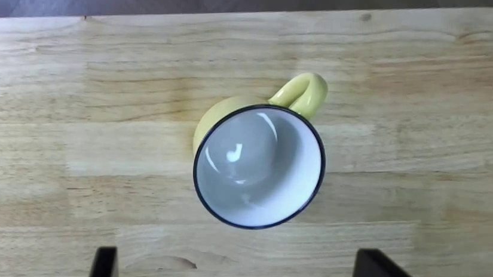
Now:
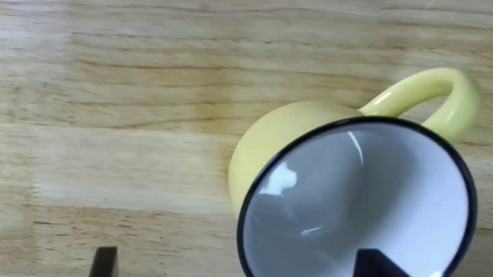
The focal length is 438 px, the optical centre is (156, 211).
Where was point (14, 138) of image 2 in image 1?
[52, 132]
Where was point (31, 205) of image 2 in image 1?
[65, 177]
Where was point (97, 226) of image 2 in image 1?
[109, 188]
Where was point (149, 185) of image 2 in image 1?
[142, 158]
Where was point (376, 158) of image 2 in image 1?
[282, 129]
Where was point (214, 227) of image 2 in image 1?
[187, 183]
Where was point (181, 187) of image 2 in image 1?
[164, 157]
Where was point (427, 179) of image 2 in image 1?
[303, 143]
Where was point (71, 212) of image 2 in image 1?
[92, 180]
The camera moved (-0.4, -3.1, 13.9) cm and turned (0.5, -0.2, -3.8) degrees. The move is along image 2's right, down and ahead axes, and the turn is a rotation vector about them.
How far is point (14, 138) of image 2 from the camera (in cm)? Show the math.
Match in image 1: (52, 132)
Lens distortion: small
Without the rotation = (52, 132) rotated by (-0.5, 0.2, 3.8) degrees = (59, 129)
Shift in x = 59 - 14 = 45 px
Pixels from centre = 59 - 156 = -97 px
Depth = (focal length · move right - pixels from centre · move ahead) / shift = (438 · (-0.4) - (-97) · 13.9) / 45 = (-175.2 - (-1348.3)) / 45 = 1173.1 / 45 = 26.1 cm
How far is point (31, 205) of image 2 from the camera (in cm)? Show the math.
Match in image 1: (65, 177)
Lens distortion: small
Without the rotation = (65, 177) rotated by (-0.5, 0.2, 3.8) degrees = (69, 175)
Shift in x = 69 - 31 = 38 px
Pixels from centre = 69 - 156 = -87 px
Depth = (focal length · move right - pixels from centre · move ahead) / shift = (438 · (-0.4) - (-87) · 13.9) / 38 = (-175.2 - (-1209.3)) / 38 = 1034.1 / 38 = 27.2 cm
